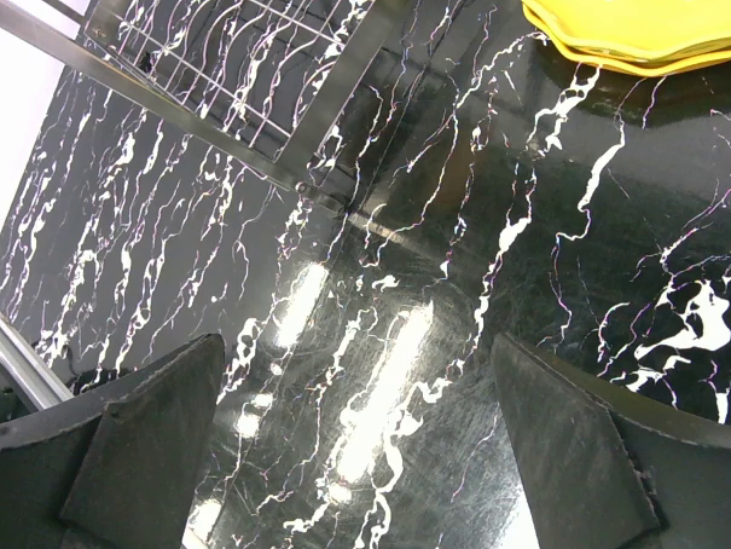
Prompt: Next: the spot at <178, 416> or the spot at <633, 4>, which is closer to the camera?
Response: spot at <178, 416>

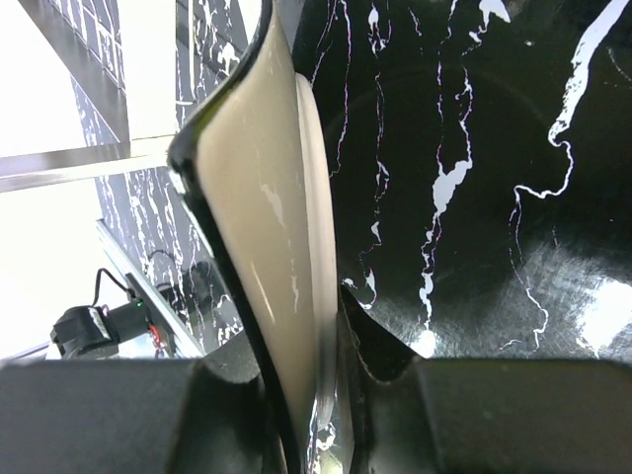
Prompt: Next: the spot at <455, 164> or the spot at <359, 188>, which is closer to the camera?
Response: spot at <455, 164>

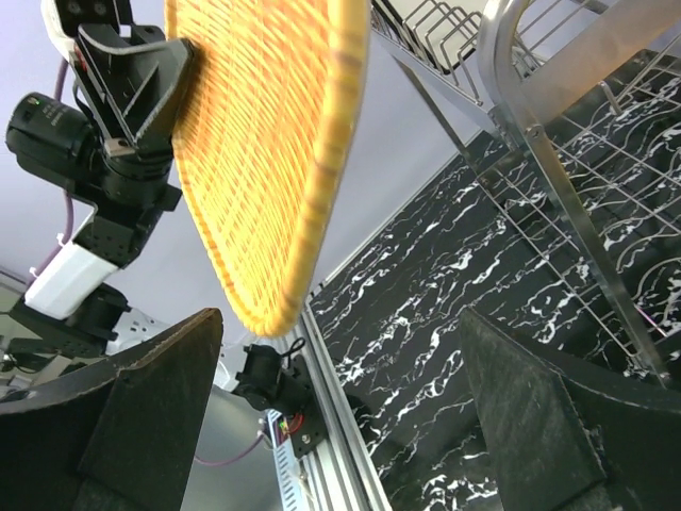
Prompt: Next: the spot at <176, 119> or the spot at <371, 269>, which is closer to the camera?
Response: spot at <176, 119>

